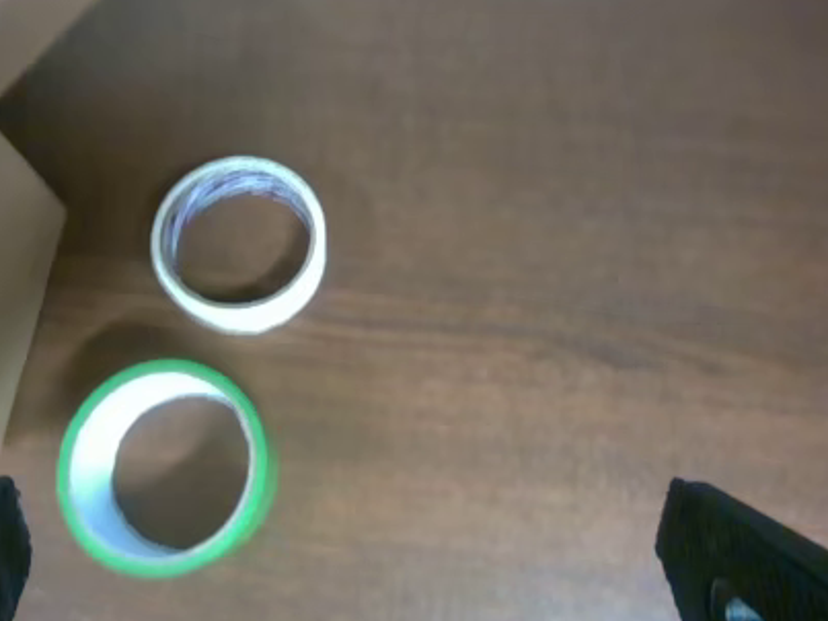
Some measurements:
**Question:** If a tag for the gripper must sit beside it facing the green tape roll, should it go on the gripper's left or right side?
**Answer:** Left.

**Question:** If the photo were rotated a quarter turn clockwise, would the green tape roll end up nearer the top or bottom?
**Answer:** Top.

